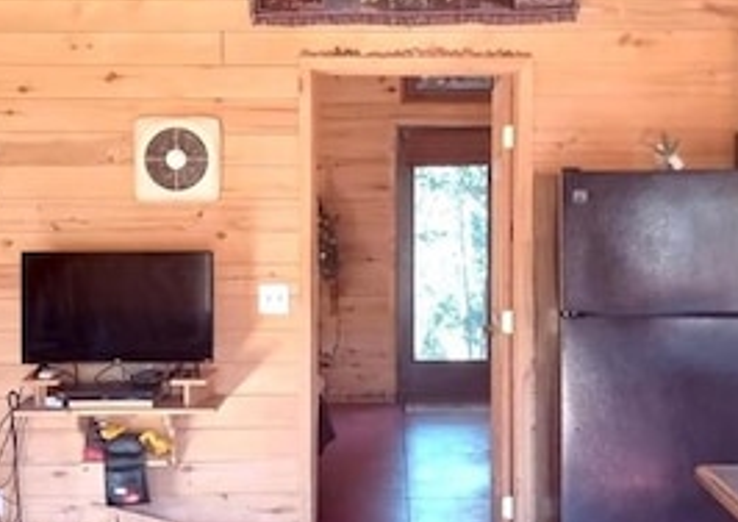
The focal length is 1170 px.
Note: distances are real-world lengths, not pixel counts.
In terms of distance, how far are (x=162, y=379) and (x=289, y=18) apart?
4.79 ft

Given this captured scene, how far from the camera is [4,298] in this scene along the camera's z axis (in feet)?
15.0

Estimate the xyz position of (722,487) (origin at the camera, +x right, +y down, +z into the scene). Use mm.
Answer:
(818, 519, 2719)

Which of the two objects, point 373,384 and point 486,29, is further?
point 373,384

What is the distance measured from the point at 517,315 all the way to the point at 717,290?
0.89m

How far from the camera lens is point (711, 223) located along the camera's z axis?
12.9 feet

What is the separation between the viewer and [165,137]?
4.51m

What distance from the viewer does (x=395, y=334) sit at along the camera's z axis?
8.59m

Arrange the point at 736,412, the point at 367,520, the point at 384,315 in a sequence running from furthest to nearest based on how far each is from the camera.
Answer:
the point at 384,315, the point at 367,520, the point at 736,412

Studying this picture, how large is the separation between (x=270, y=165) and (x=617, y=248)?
1404 millimetres

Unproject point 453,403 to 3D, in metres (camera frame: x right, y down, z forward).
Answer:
(0.61, 1.02, 8.49)

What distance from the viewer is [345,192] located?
27.7 feet

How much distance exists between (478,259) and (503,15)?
424cm

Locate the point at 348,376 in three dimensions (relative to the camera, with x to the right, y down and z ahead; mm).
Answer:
(-147, 829, 8597)

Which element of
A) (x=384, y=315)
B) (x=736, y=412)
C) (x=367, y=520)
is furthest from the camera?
(x=384, y=315)

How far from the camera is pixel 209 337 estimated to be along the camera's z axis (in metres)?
4.41

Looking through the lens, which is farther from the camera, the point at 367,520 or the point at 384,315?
the point at 384,315

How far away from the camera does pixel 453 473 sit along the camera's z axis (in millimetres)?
6554

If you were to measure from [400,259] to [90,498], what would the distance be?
13.6ft

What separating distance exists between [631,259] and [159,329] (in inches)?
68.8

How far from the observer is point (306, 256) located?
4600 millimetres

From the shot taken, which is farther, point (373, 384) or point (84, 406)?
point (373, 384)

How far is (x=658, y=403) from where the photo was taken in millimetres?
3998
